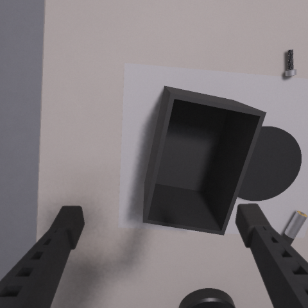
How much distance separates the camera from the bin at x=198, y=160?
30.8 cm
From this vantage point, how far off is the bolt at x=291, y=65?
26.9 cm
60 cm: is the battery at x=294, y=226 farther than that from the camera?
no
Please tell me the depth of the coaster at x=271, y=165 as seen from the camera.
31.1 cm
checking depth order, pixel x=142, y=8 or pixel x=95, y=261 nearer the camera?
pixel x=142, y=8
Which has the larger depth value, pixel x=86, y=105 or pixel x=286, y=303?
pixel x=86, y=105
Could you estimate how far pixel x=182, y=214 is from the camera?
26.0 cm
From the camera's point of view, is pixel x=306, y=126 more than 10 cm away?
yes
